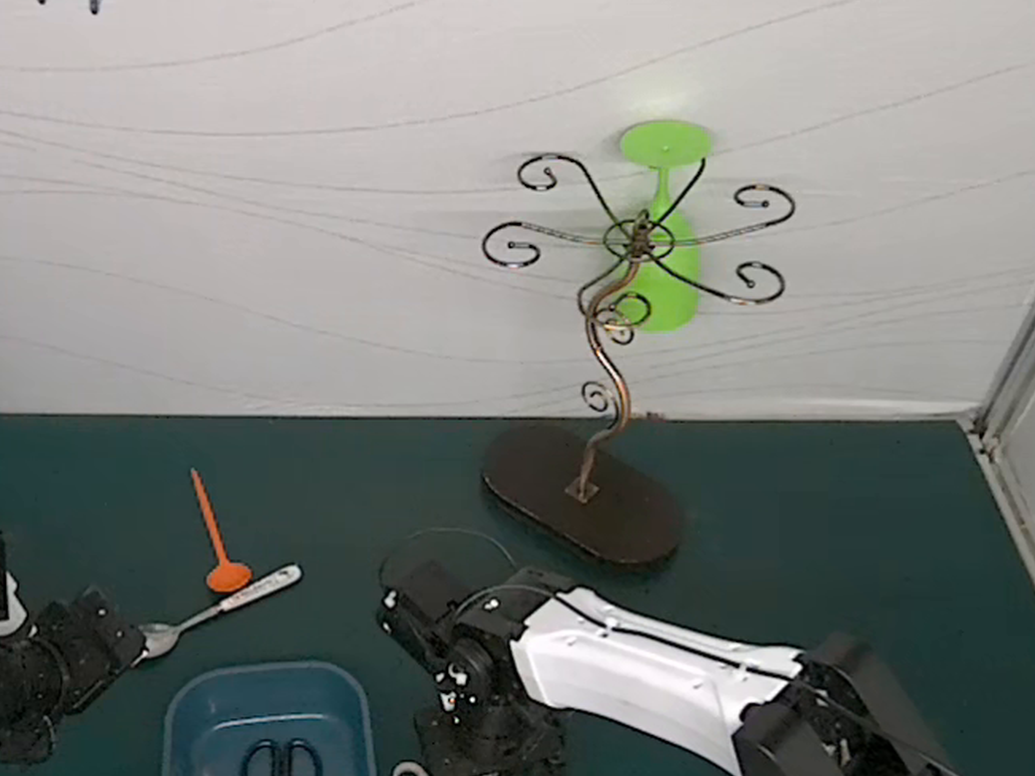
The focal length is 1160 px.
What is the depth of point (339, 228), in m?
1.09
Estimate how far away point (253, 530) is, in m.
1.14
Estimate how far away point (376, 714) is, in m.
0.94
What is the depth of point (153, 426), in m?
1.23
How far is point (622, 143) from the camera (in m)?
0.99
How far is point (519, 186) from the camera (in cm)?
96.8
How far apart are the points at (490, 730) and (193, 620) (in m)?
0.36
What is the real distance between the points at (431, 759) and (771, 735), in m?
0.36
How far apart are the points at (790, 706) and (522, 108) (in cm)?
61.7
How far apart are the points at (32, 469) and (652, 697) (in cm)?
78.5
